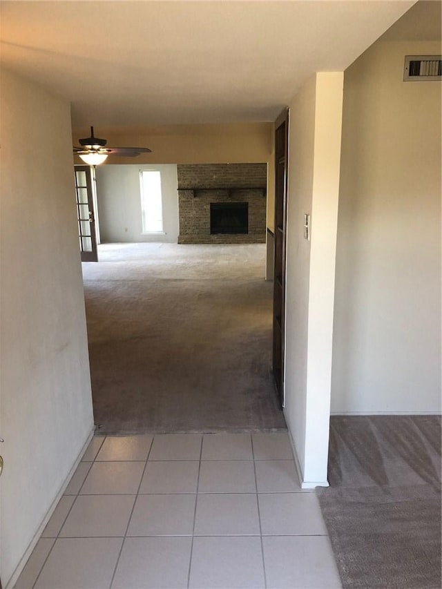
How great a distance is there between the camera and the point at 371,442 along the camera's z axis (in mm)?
2732

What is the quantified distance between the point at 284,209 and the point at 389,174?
678mm

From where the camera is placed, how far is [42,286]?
213 cm

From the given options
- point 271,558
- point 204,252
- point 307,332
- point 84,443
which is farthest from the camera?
point 204,252

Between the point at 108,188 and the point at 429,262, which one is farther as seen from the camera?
the point at 108,188

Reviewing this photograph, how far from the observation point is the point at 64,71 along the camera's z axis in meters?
1.85

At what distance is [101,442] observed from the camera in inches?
110

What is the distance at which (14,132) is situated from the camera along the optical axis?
6.16 feet

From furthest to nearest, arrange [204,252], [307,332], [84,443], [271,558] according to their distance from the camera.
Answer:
[204,252] → [84,443] → [307,332] → [271,558]

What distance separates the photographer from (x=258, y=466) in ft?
8.28

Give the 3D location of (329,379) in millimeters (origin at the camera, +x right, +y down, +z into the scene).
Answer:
(545, 428, 2260)

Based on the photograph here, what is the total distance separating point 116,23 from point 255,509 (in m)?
2.10

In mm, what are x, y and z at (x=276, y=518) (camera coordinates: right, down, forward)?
(262, 1059, 2115)

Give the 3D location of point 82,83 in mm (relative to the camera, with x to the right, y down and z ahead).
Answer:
(-634, -964, 2053)

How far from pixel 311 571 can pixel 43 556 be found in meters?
1.13

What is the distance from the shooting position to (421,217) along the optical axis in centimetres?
282

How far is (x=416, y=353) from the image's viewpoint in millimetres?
3000

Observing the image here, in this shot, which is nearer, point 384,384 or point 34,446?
point 34,446

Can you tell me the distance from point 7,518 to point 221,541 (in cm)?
89

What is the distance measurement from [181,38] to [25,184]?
0.96 metres

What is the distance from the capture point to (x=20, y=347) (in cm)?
191

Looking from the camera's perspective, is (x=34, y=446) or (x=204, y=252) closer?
(x=34, y=446)

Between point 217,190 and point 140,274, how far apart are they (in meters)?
4.80
